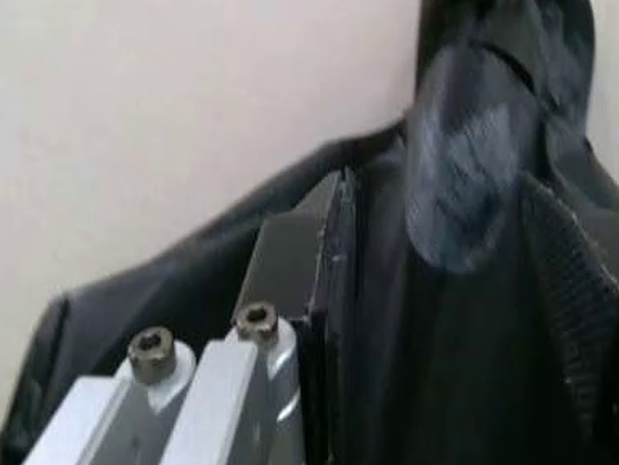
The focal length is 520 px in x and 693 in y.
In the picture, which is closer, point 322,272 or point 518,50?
point 322,272

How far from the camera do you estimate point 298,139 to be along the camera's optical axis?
0.199 metres

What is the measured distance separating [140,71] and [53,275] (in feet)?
0.238

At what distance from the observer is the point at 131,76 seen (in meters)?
0.224

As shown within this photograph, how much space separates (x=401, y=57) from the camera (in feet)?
0.619

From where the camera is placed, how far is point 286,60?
20.2 centimetres

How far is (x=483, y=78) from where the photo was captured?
0.140 meters

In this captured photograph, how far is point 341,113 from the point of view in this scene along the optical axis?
0.638 feet

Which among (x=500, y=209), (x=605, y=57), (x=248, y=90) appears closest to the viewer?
(x=500, y=209)

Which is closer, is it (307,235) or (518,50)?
(307,235)

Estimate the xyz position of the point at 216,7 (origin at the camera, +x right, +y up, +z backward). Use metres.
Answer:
(-0.037, 0.068, -0.213)

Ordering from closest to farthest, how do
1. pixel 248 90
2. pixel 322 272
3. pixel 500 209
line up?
pixel 322 272, pixel 500 209, pixel 248 90

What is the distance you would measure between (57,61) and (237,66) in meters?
0.084

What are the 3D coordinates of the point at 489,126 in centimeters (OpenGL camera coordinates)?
(4.9, 2.2, -13.7)

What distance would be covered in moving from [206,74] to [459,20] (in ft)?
0.343

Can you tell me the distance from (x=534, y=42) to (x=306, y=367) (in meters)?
0.105

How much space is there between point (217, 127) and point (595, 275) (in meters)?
0.151

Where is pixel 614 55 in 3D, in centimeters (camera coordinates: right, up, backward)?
(10.4, 4.5, -16.5)

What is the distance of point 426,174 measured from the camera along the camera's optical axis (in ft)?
0.449

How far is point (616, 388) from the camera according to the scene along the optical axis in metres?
0.090

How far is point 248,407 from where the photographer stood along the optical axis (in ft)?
0.253

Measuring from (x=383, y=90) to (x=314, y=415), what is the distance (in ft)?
0.388

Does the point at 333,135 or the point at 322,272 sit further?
the point at 333,135
